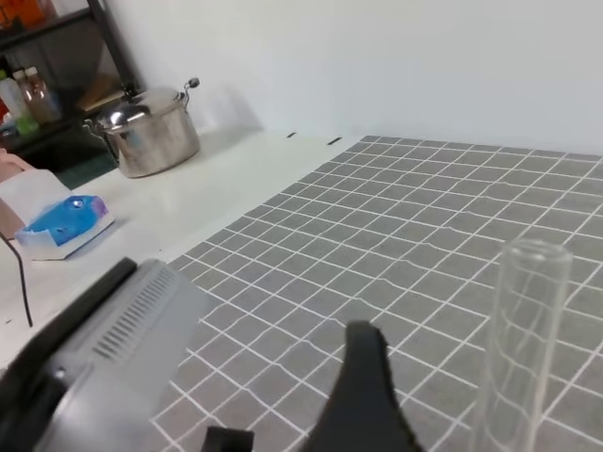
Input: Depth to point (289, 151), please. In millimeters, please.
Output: 1127 mm
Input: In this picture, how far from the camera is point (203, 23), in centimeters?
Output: 129.5 cm
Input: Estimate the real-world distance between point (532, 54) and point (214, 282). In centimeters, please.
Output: 50.3 cm
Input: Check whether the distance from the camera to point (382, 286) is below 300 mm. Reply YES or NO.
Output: NO
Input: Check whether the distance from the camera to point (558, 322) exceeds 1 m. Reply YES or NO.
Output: NO
